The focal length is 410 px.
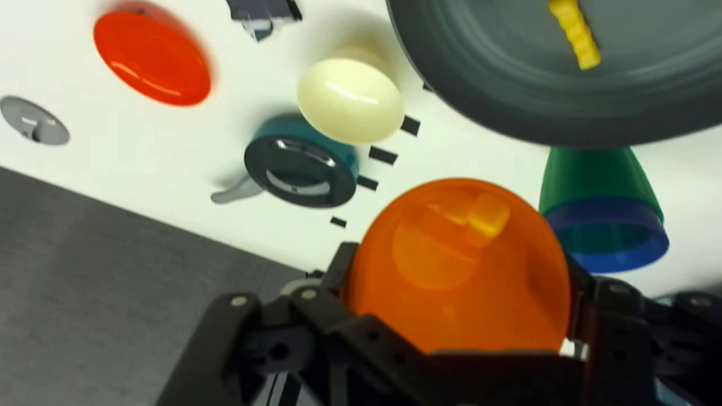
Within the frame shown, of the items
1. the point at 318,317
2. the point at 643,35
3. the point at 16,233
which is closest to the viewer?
the point at 318,317

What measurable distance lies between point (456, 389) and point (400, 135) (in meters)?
0.321

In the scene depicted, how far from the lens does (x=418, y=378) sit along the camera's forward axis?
0.256ft

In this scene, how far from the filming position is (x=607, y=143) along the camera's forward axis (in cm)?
28.6

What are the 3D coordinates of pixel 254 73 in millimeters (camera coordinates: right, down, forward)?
(-93, -111, 354)

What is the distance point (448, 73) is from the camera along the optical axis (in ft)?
0.941

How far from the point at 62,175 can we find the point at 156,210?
0.135m

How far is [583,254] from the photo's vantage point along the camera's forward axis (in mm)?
322

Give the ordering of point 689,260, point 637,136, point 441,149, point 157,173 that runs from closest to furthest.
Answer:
point 637,136
point 441,149
point 689,260
point 157,173

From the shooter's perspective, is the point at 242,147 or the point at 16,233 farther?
the point at 16,233

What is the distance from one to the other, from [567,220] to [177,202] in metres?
0.516

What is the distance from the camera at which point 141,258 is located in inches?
37.74

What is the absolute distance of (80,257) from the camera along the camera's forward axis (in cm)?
92.1

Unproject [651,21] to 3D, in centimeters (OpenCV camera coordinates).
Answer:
(17.3, -10.9, 24.8)

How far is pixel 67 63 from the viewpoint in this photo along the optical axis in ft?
1.287

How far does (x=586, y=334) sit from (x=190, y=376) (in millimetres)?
114

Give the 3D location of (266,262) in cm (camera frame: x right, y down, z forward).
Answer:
(-24.2, 14.9, 104.2)

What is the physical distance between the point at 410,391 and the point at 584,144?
0.271 meters

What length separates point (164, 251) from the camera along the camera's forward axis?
981mm

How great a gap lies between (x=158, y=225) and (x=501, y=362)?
1048mm

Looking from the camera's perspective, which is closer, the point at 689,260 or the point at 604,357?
the point at 604,357

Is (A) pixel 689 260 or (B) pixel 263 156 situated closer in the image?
(B) pixel 263 156

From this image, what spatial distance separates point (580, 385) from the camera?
8.4 centimetres
